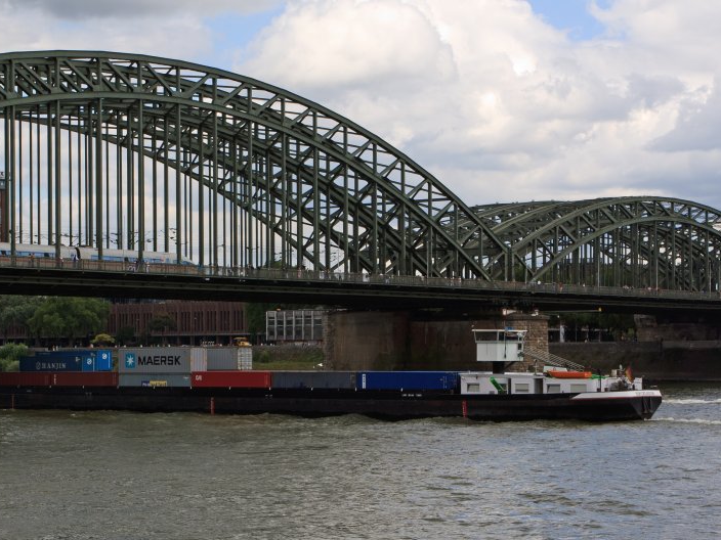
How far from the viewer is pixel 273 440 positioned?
60.1 metres

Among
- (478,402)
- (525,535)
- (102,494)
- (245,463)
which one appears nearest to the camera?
(525,535)

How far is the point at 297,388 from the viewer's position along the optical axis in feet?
248

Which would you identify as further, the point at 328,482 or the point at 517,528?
the point at 328,482

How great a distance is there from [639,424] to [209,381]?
27013 mm

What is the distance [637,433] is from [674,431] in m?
2.20

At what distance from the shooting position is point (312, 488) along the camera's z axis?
146 ft

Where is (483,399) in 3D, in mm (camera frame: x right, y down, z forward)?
(6648, 6993, 68857)

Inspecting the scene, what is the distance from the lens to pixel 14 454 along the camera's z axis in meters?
54.3

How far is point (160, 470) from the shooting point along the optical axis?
4877 centimetres

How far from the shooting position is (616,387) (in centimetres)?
6808

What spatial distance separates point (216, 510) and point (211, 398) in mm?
37817

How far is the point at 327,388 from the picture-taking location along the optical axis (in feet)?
244

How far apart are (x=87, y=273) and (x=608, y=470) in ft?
133

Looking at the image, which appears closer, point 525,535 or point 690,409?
point 525,535

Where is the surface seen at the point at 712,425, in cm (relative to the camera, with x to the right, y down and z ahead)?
(1773, 788, 6497)

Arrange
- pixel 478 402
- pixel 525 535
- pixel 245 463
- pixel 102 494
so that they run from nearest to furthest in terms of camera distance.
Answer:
pixel 525 535, pixel 102 494, pixel 245 463, pixel 478 402

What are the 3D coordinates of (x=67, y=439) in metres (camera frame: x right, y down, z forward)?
(-14.25, 8.24, 60.99)

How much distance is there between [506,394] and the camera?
68.9m

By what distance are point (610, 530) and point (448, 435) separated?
24.5 m

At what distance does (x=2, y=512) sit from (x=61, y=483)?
6.08 meters

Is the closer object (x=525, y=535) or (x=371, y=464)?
(x=525, y=535)

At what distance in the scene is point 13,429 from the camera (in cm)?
6722
